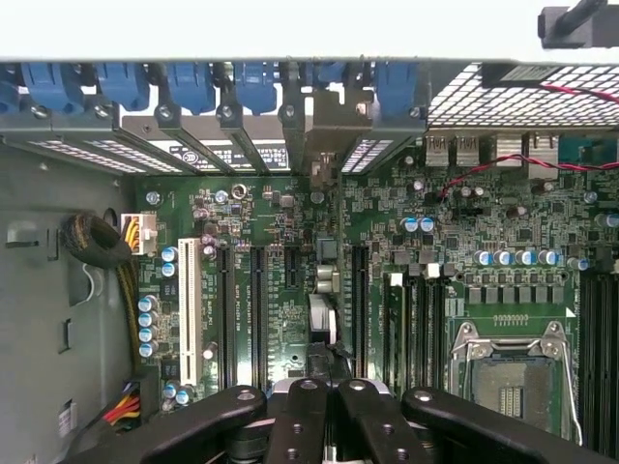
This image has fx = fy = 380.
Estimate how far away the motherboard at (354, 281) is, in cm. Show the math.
Actual size ≈ 27.5 cm
Opposite edges: (141, 266), (581, 299)
Size in pixels = √((581 − 141)² + (299 − 266)²) = 441 px
Depth = focal length × actual size / size in pixels = 380 × 27.5 / 441 = 23.7 cm
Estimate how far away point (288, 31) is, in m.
0.08
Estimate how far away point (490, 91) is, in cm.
14.3
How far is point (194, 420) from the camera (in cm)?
8.8
